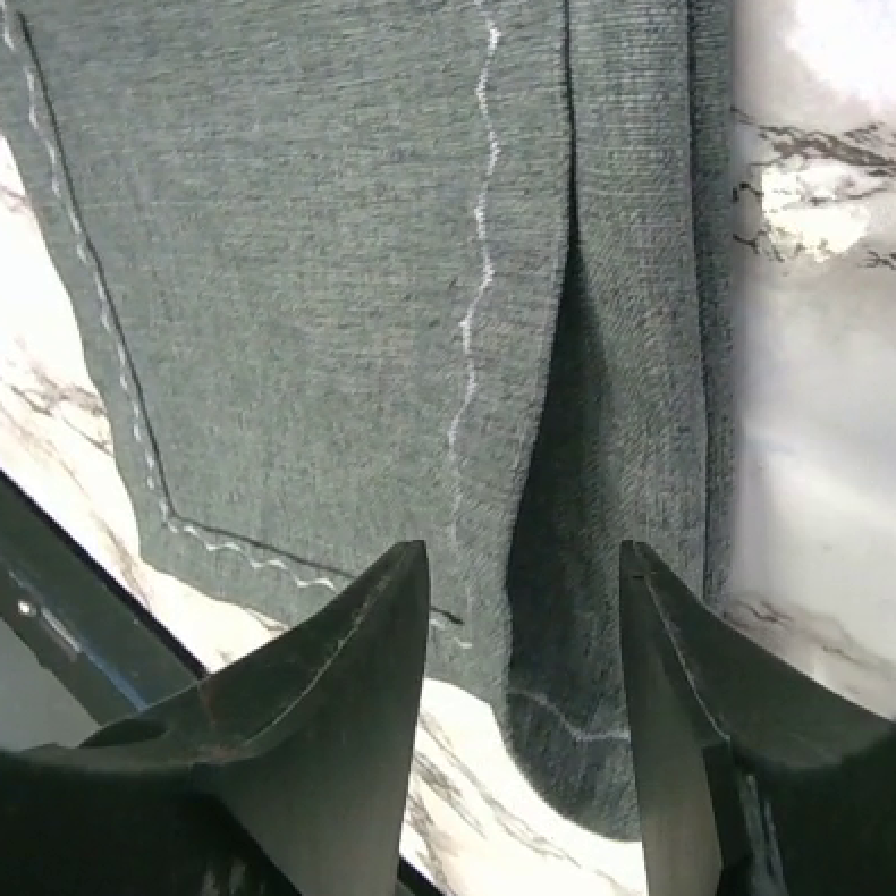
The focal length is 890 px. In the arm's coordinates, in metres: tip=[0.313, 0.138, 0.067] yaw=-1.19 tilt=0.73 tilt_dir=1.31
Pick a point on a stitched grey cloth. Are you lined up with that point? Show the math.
Stitched grey cloth: pixel (373, 157)
Where the gripper would land if lowered vertically: (621, 486)
Error right in the image: about -0.077 m
Error up in the image: about 0.053 m
Image right, in the arm's axes = (cos(yaw), sin(yaw)) = (cos(-1.19), sin(-1.19)) = (0.372, -0.928)
Image up, in the arm's axes = (-sin(yaw), cos(yaw)) = (0.928, 0.372)
Move = error right * image right + error up * image up = -0.077 * (0.372, -0.928) + 0.053 * (0.928, 0.372) = (0.021, 0.091) m
Goal = tip + move = (0.313, 0.138) + (0.021, 0.091) = (0.334, 0.229) m
Distance to move = sqrt(0.021^2 + 0.091^2) = 0.093 m
Lined up (within 0.02 m)? 0.093 >= 0.02, so no
